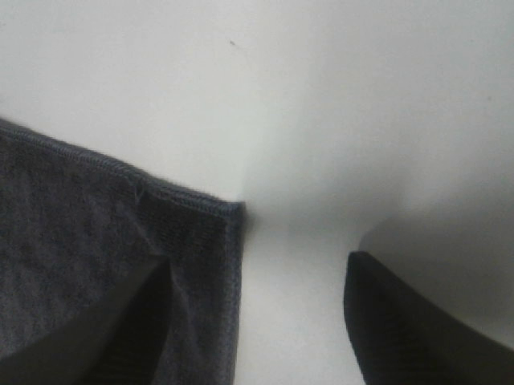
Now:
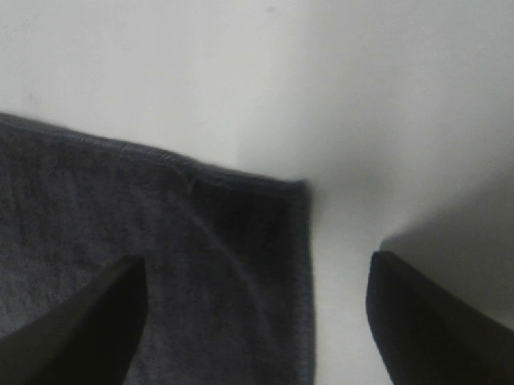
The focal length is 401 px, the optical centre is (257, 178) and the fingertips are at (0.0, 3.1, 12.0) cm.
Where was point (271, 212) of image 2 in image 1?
[210, 228]
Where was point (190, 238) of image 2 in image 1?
[133, 248]
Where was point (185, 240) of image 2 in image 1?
[129, 249]
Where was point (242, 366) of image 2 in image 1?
[167, 374]
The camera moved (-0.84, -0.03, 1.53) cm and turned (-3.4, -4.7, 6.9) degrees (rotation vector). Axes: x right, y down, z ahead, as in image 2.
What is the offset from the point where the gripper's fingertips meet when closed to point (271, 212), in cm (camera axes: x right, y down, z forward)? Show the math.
Match in image 1: (210, 228)
Lens distortion: small
With the camera's turn undone = (210, 228) rotated by (3.4, 4.7, -6.9) degrees = (248, 207)
Parallax in x = 248 - 271 = -23 px
Pixels from centre = 248 - 257 = -9 px
Depth = (focal length * move right - pixels from centre * move ahead) / parallax = (401 * (-0.84) - (-9) * 1.53) / (-23) = (-336.84 - (-13.77)) / (-23) = -323.07 / (-23) = 14.0 cm
Right of the camera = (x - centre x) * depth / focal length = (271 - 257) * 14.0 / 401 = 0.5 cm
Down from the camera = (y - centre y) * depth / focal length = (212 - 178) * 14.0 / 401 = 1.2 cm
From the fingertips = (right, down, depth) - fingertips = (0.5, 1.2, 14.0) - (0.0, 3.1, 12.0) = (0.5, -1.9, 2.0) cm
Is that point where the fingertips would close? no
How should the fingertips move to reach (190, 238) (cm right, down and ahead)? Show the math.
Match in image 1: (133, 248)
Lens distortion: small
With the camera's turn undone = (133, 248) rotated by (3.4, 4.7, -6.9) degrees = (177, 235)
Parallax in x = 177 - 190 = -13 px
Pixels from centre = 177 - 257 = -80 px
Depth = (focal length * move right - pixels from centre * move ahead) / parallax = (401 * (-0.84) - (-80) * 1.53) / (-13) = (-336.84 - (-122.4)) / (-13) = -214.44 / (-13) = 16.5 cm
Right of the camera = (x - centre x) * depth / focal length = (190 - 257) * 16.5 / 401 = -2.8 cm
Down from the camera = (y - centre y) * depth / focal length = (238 - 178) * 16.5 / 401 = 2.5 cm
From the fingertips = (right, down, depth) - fingertips = (-2.8, 2.5, 16.5) - (0.0, 3.1, 12.0) = (-2.8, -0.6, 4.5) cm
Is that point where the fingertips would close? no
